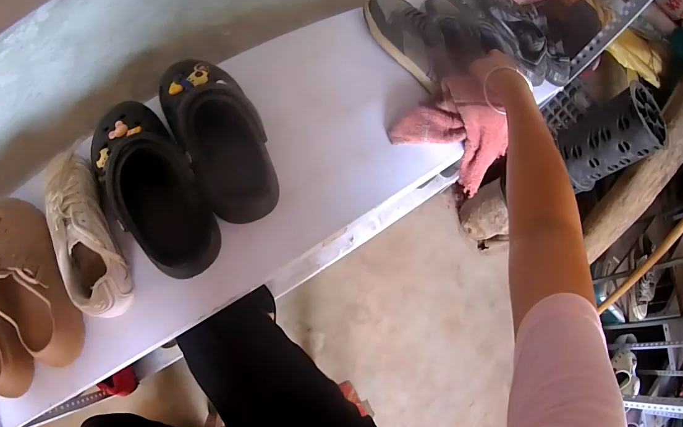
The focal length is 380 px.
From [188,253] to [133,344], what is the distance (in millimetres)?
143

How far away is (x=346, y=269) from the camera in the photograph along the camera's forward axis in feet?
3.934

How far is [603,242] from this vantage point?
923 mm

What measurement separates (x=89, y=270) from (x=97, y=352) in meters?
0.102

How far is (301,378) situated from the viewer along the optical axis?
0.506m

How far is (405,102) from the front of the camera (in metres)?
0.547

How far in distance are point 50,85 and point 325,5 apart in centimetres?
52.4

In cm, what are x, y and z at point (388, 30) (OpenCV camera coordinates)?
(8.4, -28.3, 54.1)

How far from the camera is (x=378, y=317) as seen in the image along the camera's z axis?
45.53 inches

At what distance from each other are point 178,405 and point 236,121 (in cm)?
99.5

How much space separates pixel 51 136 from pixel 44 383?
1.372 feet

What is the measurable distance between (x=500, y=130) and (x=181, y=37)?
50.9 cm

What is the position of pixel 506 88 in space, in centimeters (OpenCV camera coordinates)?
(20.2, -15.1, 41.0)

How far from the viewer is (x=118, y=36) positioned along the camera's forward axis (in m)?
0.454

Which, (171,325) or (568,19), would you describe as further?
(568,19)

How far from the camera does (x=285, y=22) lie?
0.656m

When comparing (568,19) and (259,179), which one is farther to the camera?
(568,19)

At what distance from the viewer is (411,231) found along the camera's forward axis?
1.280 m

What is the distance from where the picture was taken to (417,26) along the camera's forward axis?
513mm

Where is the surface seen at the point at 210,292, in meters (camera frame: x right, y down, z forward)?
(-0.152, 0.092, 0.420)
